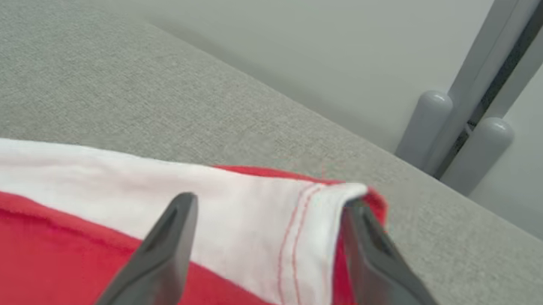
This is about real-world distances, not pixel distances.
A straight line from the point at (384, 104) to the point at (248, 32) would be 21.7cm long.
From the lens, the point at (248, 32) is about 53.8cm away.
The point at (205, 152) appears at a camera distance of 21.3cm.
The z-distance from the camera to the point at (439, 135) is 43.5cm.
Looking through the camera, the point at (465, 82) is about 39.1cm away.
